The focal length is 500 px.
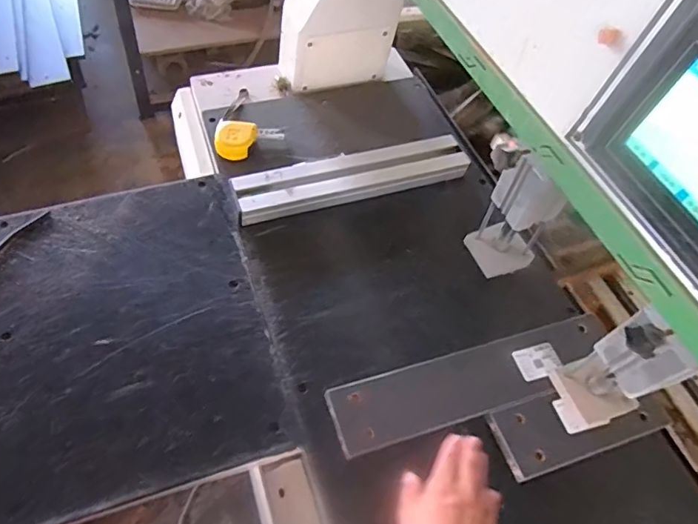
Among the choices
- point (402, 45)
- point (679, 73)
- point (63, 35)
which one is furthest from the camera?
point (63, 35)

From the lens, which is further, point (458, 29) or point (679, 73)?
point (458, 29)

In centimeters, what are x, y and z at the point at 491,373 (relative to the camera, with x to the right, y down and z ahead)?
(18.4, 14.4, 70.1)

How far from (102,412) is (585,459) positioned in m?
0.596

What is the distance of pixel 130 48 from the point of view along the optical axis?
1620 mm

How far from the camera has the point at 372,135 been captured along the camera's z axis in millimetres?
970

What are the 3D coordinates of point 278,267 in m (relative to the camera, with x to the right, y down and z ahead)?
(-0.110, 0.008, 0.753)

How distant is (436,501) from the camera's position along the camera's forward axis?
20.79 inches

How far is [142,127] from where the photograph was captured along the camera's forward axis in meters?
1.773

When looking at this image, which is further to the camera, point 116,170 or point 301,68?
point 116,170

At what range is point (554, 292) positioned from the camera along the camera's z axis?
82.4 centimetres

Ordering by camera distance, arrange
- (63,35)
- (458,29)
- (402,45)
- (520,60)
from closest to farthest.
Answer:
(520,60)
(458,29)
(402,45)
(63,35)

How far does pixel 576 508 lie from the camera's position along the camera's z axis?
2.125 ft

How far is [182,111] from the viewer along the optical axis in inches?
37.21

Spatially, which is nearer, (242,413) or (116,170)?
(242,413)

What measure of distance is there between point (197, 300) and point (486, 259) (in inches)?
17.29

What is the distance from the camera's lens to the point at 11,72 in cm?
133.0

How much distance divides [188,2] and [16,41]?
68.1cm

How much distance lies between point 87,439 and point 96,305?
17.7 cm

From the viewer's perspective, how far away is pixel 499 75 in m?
0.569

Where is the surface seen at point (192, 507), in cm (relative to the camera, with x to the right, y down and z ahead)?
(-39.8, 61.2, 125.7)

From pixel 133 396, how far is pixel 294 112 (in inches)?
22.78

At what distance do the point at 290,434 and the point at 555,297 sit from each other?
0.465m
